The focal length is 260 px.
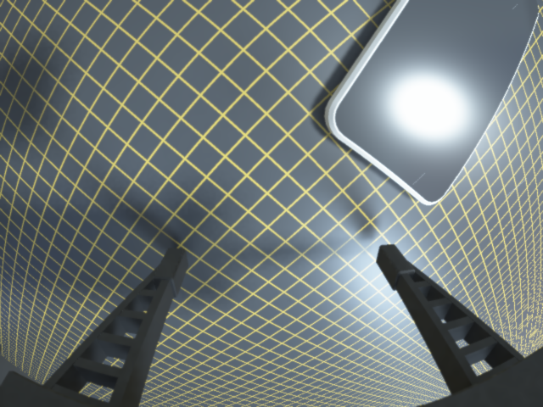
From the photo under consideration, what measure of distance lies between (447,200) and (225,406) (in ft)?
0.853

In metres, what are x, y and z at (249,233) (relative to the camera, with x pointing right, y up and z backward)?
(-0.010, -0.014, -0.118)

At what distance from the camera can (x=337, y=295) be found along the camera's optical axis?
0.462 feet

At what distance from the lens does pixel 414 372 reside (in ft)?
0.695

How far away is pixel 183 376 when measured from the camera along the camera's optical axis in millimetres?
173

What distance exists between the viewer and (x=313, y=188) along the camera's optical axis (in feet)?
0.364

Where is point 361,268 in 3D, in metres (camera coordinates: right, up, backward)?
(0.049, -0.035, -0.133)

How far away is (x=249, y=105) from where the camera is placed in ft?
0.309

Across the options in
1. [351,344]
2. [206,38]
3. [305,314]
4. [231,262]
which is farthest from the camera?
[351,344]

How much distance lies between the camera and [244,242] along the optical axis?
120mm

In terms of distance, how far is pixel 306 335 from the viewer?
0.155 m

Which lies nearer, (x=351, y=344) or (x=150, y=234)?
(x=150, y=234)

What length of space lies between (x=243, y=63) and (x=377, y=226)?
95mm

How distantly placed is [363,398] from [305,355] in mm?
144

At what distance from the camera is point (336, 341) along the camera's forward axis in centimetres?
16.2

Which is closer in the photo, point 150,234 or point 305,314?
point 150,234

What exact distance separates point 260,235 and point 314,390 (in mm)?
181
